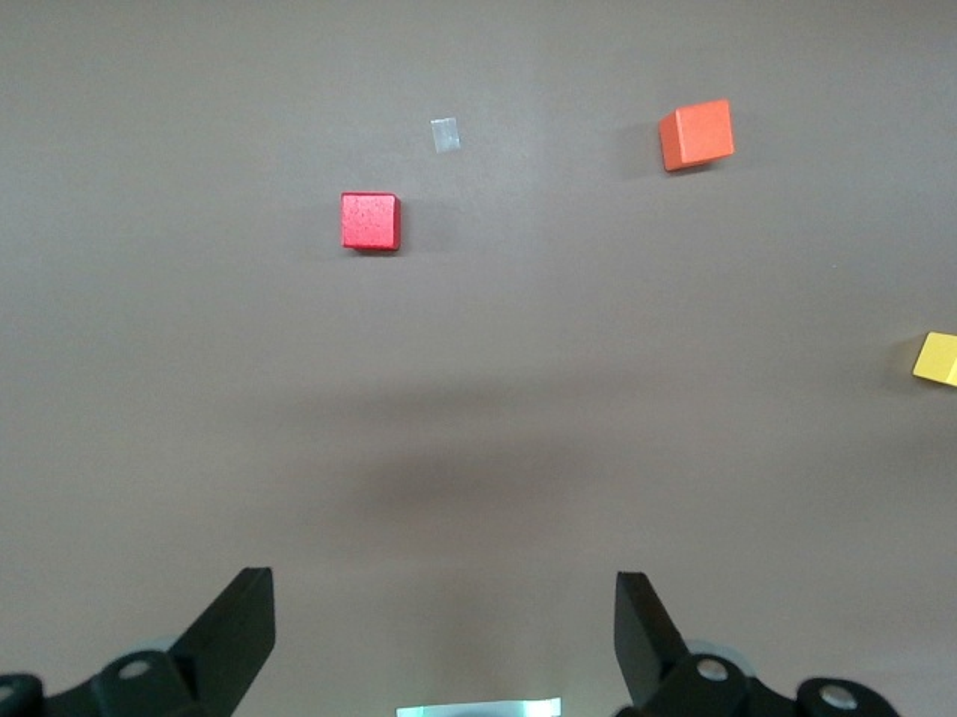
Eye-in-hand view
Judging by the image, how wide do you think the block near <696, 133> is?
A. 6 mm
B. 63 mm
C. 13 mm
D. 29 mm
B
